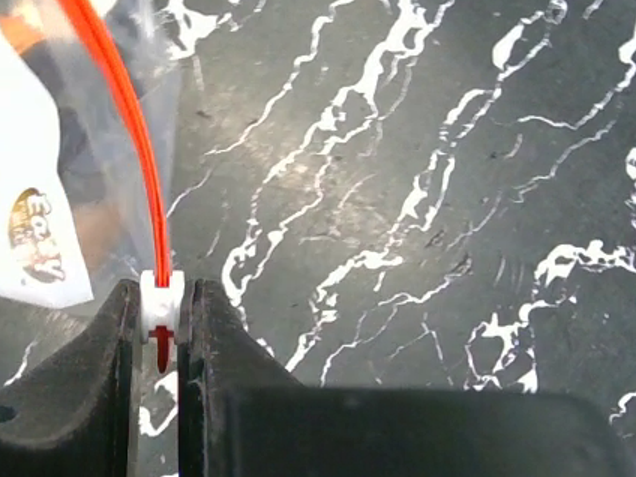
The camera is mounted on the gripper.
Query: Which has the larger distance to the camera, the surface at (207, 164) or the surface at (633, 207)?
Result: surface at (633, 207)
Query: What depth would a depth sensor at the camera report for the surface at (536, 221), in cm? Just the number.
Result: 39.0
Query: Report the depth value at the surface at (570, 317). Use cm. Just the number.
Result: 39.9
